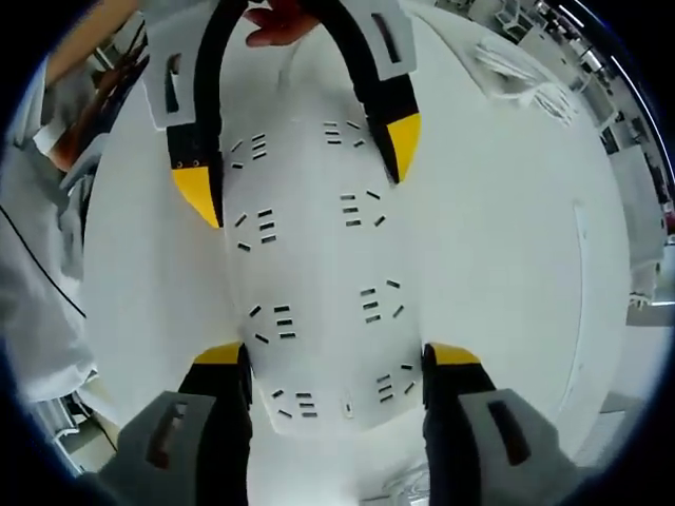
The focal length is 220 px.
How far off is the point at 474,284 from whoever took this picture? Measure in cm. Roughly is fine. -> It's 13 centimetres away.
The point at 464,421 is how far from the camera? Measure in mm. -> Estimated at 43 millimetres.
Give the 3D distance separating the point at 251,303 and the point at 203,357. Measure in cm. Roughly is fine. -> It's about 4 centimetres.
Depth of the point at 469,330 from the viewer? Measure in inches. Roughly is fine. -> Approximately 5 inches.
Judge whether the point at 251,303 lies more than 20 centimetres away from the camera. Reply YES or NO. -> NO
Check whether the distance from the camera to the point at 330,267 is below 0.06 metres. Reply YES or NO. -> NO
